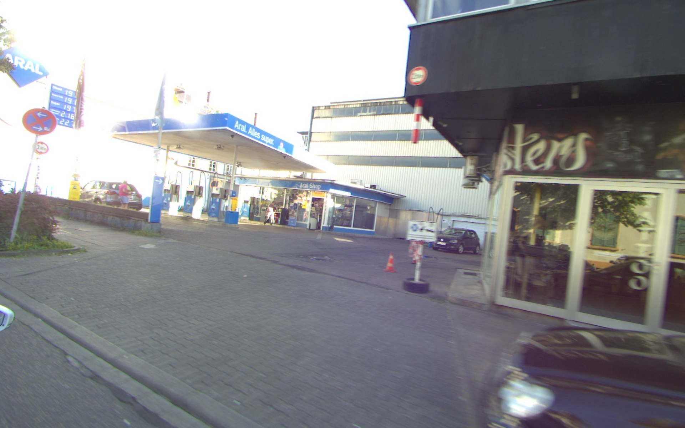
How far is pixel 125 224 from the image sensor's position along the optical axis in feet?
40.3

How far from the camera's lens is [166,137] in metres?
17.6

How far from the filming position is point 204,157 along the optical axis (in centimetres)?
2314

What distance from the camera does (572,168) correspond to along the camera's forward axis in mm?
5692

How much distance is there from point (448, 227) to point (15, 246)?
79.6 ft

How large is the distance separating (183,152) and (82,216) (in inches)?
350

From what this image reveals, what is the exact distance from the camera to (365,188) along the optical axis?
28896 millimetres

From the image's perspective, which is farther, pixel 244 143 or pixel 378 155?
pixel 378 155

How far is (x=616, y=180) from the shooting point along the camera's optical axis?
5.42 meters

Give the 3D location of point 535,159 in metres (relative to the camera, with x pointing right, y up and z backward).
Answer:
(3.26, 1.05, -5.99)

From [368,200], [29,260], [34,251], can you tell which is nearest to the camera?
[29,260]

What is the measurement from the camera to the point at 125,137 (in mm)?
19152

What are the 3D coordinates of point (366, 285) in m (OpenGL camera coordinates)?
(0.48, -1.27, -7.50)

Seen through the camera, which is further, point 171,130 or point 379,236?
point 379,236

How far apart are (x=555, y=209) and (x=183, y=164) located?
1523 inches

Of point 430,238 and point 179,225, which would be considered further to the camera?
point 179,225

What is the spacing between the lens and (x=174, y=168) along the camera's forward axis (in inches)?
1338

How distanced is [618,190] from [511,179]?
1.51 metres

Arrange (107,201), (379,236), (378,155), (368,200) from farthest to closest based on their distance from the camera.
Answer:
(378,155) → (379,236) → (368,200) → (107,201)

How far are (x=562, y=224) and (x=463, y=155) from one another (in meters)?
4.00

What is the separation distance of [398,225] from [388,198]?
91.5 inches

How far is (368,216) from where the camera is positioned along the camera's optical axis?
32009 millimetres

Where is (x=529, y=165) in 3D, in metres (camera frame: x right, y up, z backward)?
(3.18, 0.96, -6.05)
